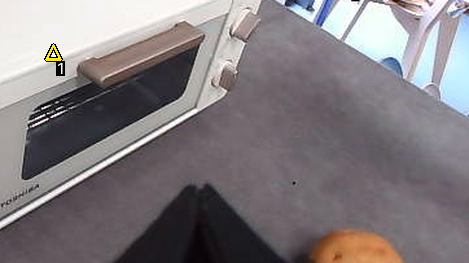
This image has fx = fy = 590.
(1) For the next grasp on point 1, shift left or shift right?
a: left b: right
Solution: a
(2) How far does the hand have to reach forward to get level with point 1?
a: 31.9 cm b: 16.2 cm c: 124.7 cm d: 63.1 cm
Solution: a
